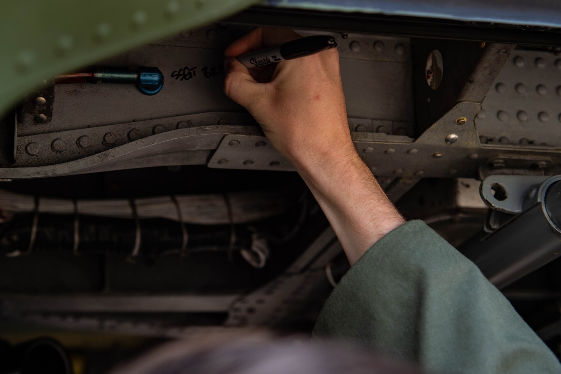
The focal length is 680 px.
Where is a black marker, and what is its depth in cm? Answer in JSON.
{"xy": [287, 50], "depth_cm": 71.2}
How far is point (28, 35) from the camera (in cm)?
49.3
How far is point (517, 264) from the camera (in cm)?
90.3
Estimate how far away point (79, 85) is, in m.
0.774
